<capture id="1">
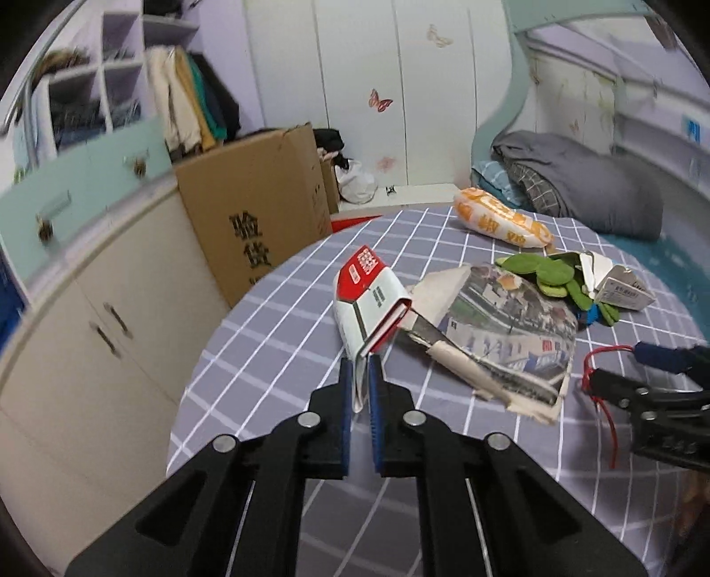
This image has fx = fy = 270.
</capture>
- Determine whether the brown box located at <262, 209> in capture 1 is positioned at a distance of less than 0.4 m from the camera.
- Nope.
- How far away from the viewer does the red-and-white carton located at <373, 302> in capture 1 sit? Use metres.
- 0.147 m.
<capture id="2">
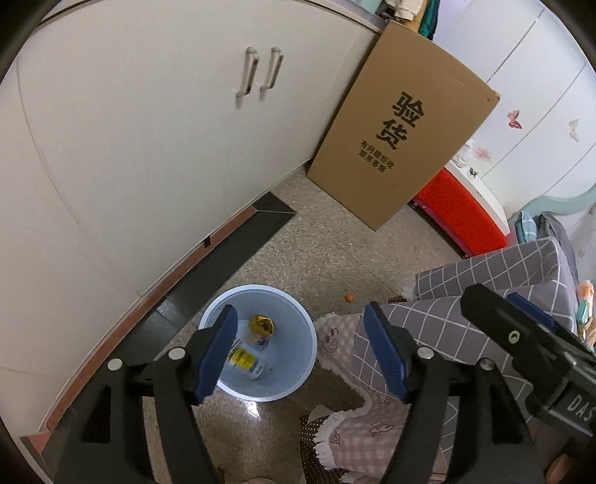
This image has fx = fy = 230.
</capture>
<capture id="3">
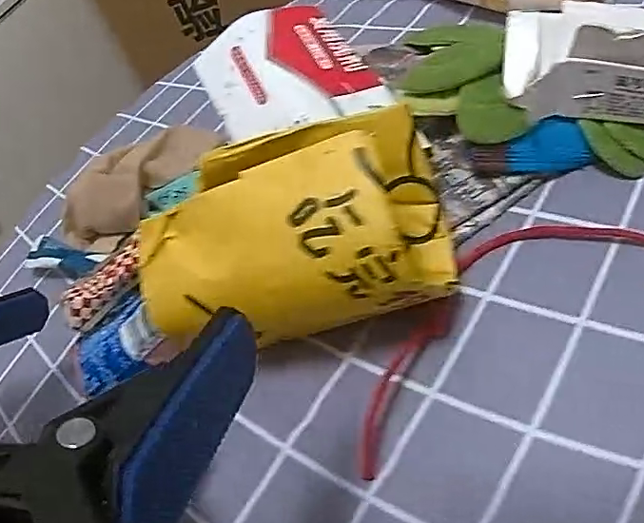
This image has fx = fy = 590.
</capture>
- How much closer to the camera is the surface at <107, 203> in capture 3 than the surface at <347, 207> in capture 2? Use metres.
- 0.763 m.
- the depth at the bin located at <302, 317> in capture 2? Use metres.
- 0.486 m.
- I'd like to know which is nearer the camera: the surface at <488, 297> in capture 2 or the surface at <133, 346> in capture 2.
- The surface at <488, 297> in capture 2.
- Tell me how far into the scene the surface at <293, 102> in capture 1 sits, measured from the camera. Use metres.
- 1.131 m.
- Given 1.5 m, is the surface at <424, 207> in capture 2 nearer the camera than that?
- Yep.
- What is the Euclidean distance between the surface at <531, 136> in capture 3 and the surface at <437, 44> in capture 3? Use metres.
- 0.075 m.
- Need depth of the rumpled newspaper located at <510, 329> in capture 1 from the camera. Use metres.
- 0.170 m.
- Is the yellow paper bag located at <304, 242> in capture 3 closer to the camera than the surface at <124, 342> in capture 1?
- Yep.
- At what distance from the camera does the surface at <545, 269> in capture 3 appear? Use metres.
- 0.185 m.
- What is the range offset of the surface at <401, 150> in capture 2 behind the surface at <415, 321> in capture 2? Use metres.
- 0.461 m.
